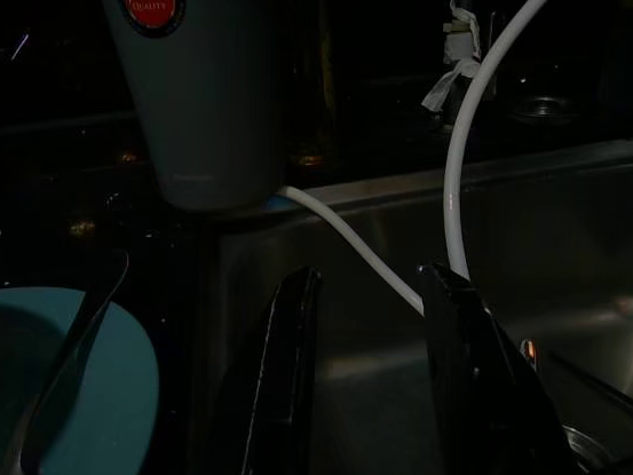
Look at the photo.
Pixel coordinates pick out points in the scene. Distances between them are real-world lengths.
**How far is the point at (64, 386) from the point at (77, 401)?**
12 millimetres

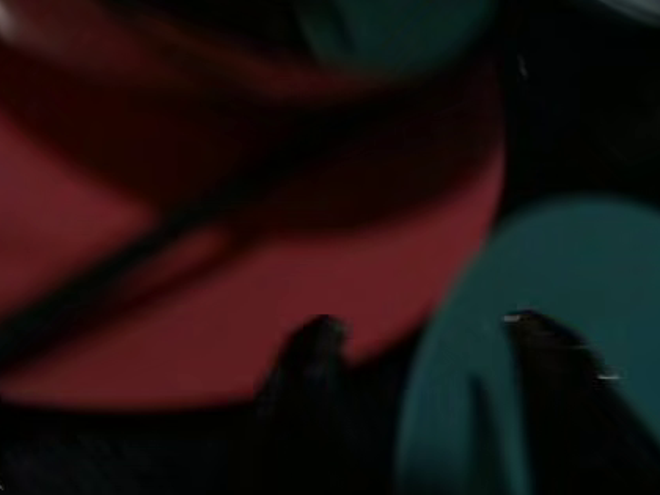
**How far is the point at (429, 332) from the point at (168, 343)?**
56 millimetres

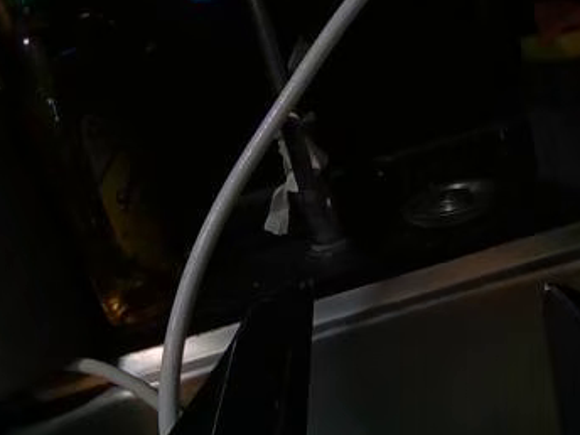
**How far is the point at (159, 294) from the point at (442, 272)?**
204 millimetres

